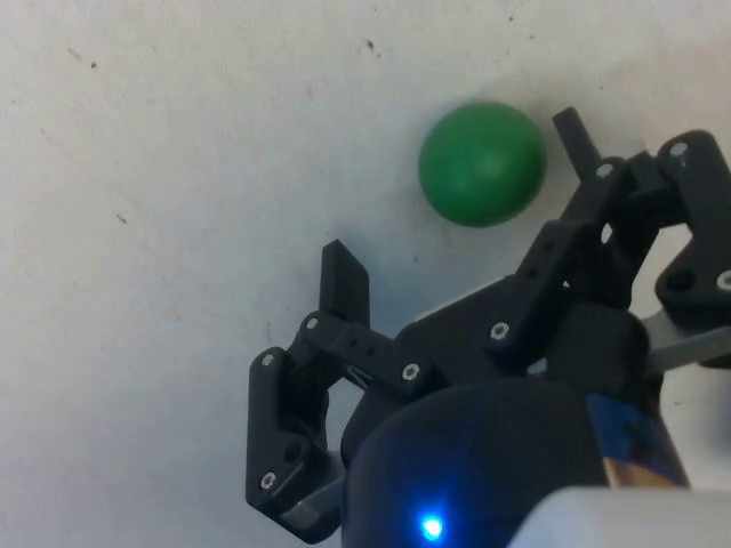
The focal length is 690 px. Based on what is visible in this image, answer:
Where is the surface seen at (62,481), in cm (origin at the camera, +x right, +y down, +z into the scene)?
(-17.8, 11.4, 41.0)

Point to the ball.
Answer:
[480,164]

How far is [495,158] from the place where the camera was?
0.721ft

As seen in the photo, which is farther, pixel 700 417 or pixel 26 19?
pixel 700 417

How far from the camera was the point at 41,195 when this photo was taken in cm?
28.1

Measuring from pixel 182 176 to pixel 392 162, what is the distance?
0.082 metres

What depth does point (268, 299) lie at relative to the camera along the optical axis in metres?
0.314

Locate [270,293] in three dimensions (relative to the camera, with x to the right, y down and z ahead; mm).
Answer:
(-44, 3, 311)

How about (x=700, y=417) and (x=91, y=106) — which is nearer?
(x=91, y=106)

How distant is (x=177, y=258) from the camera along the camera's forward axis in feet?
0.983

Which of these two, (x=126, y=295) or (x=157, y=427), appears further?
(x=157, y=427)

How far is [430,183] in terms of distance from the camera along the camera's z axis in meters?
0.235

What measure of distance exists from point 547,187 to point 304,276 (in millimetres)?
109

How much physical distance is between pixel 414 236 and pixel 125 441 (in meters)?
0.208

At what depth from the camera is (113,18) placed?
0.234m

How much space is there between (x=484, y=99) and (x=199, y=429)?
234 millimetres

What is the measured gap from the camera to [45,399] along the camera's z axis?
36.3 cm

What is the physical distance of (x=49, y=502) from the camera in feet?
1.396
